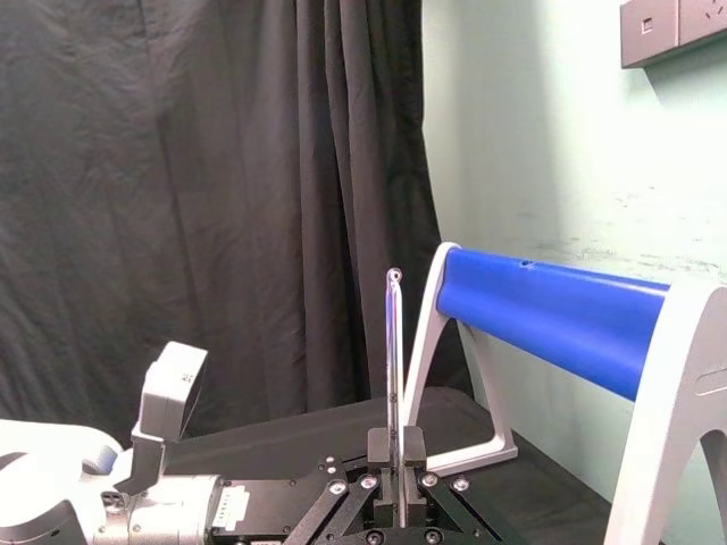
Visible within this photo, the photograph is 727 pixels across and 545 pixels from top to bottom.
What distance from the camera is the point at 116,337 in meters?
1.21

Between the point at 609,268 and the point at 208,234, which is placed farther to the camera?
the point at 208,234

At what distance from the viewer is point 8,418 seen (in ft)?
4.15

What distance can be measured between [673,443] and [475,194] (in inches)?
37.54

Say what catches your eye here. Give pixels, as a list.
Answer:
- thermometer [394,363]

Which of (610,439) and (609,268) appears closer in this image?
(609,268)

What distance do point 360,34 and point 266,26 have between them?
0.34 m

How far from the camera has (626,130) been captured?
68.7 cm

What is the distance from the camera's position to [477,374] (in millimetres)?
1098

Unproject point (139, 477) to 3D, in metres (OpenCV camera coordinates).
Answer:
(-0.143, 0.124, 0.277)

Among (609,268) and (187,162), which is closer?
(609,268)

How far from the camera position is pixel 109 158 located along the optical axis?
1.13 metres

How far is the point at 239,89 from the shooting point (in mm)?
1088

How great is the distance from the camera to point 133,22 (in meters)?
1.08

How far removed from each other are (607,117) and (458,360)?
61.5cm

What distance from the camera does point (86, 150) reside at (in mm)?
1134

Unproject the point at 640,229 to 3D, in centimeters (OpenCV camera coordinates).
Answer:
(42.3, -7.7, 69.0)

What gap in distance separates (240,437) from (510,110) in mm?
821
